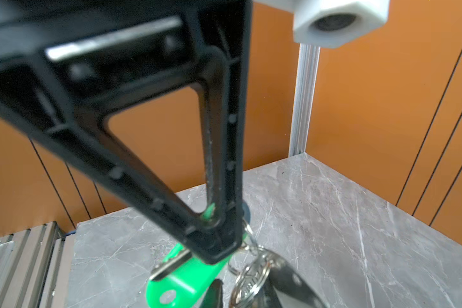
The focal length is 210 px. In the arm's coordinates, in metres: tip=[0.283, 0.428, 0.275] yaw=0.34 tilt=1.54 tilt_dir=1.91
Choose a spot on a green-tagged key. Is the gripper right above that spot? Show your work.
Green-tagged key: pixel (182, 289)
Going straight down, the gripper lands at: (237, 288)
Offset right in the image ≈ -0.020 m
Offset up in the image ≈ -0.008 m
Image right, in the arm's axes = (cos(yaw), sin(yaw)) = (cos(0.34), sin(0.34)) = (0.943, 0.333)
Image up, in the arm's axes = (-sin(yaw), cos(yaw)) = (-0.333, 0.943)
Move = offset right × image right + offset up × image up = -0.020 × (0.943, 0.333) + (-0.008) × (-0.333, 0.943) = (-0.016, -0.014) m
New position = tip + move = (0.283, 0.428) + (-0.016, -0.014) = (0.267, 0.414) m
Length of the move = √((-0.016)² + (-0.014)²) = 0.021 m
Lined up (within 0.02 m)? 0.021 ≥ 0.02, so no
